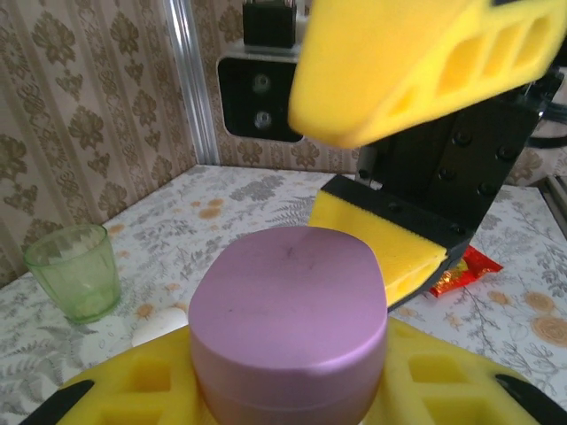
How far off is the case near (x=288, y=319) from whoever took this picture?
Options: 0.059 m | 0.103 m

0.059 m

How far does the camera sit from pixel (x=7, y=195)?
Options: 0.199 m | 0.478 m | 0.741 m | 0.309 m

0.478 m

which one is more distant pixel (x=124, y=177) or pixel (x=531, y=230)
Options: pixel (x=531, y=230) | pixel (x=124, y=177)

pixel (x=124, y=177)

